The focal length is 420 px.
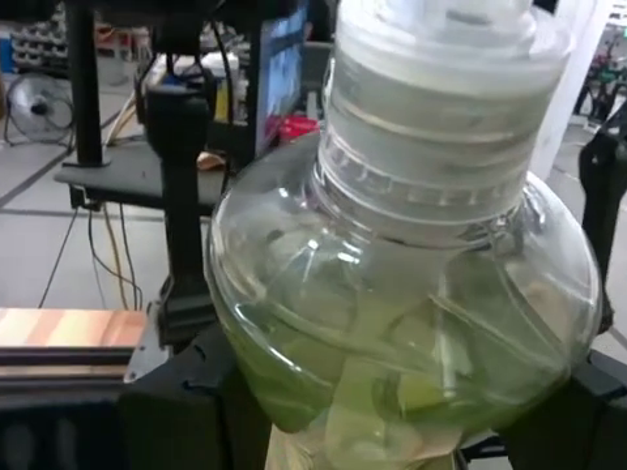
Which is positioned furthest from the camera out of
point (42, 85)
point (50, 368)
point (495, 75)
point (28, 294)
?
point (42, 85)

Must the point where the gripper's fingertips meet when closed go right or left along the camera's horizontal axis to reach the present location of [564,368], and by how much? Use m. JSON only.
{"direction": "right", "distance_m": 0.022}

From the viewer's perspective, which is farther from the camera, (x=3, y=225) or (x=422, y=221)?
(x=3, y=225)

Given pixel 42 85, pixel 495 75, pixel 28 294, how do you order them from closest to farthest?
1. pixel 495 75
2. pixel 28 294
3. pixel 42 85

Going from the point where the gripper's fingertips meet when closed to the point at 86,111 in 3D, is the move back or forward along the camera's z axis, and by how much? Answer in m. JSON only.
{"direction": "forward", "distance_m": 0.772}

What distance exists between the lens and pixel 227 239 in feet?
0.260

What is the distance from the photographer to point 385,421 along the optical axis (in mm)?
68

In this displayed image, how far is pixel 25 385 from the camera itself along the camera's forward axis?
1.940ft

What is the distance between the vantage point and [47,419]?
0.121 ft

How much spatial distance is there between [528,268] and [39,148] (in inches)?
166.82

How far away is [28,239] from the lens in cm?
244.2

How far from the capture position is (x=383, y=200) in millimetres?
68

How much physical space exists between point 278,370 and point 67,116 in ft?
14.021

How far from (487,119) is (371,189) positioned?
0.067 feet

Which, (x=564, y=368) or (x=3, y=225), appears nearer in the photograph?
(x=564, y=368)

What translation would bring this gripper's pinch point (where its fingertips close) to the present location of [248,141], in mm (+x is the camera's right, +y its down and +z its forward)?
(-144, -203, 735)

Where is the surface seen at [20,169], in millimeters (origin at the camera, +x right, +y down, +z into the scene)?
(-2118, -478, 3205)

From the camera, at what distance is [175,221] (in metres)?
0.535

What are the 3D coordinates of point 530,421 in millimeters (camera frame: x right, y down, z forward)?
(39, 34, 73)

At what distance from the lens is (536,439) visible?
7.2 cm

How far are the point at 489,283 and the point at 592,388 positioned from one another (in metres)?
0.021

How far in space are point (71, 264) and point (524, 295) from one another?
2.566 meters

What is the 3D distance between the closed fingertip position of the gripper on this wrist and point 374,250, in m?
0.043

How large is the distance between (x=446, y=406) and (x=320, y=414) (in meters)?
0.021

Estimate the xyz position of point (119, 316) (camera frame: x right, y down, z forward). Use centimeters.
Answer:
(-33.1, 14.0, 74.6)

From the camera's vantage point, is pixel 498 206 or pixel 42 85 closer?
pixel 498 206

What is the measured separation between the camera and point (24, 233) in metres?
2.489
